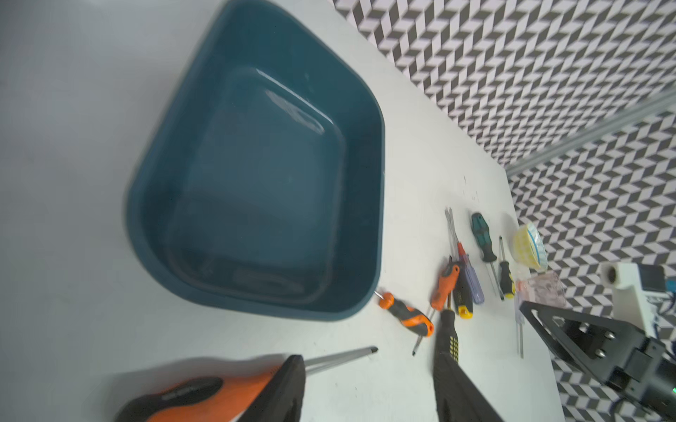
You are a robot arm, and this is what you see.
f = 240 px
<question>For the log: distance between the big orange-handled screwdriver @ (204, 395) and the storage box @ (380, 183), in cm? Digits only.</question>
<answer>20.8</answer>
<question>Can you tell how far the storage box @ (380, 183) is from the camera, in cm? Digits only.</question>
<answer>24.0</answer>
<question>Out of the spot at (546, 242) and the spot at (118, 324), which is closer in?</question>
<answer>spot at (118, 324)</answer>
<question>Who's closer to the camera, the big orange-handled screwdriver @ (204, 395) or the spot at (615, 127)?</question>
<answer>big orange-handled screwdriver @ (204, 395)</answer>
